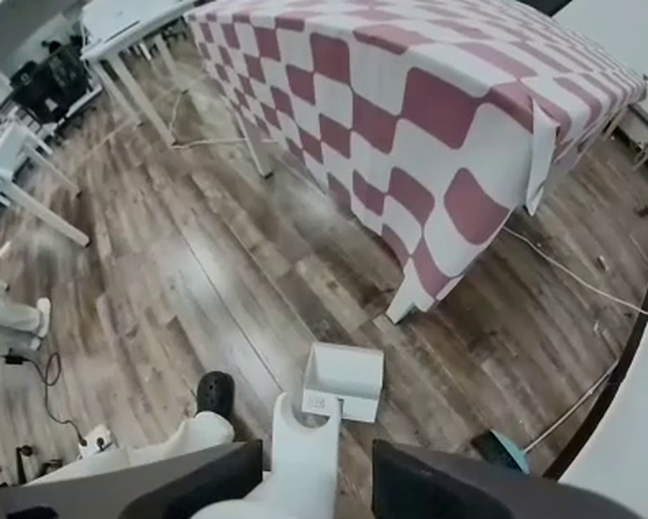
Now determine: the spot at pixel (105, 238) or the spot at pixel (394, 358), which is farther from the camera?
It's the spot at pixel (105, 238).

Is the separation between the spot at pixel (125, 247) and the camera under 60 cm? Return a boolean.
false

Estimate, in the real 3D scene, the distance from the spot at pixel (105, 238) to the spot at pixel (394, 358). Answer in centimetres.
It's about 164.1 cm.

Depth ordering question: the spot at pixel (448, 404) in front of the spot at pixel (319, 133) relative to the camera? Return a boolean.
false

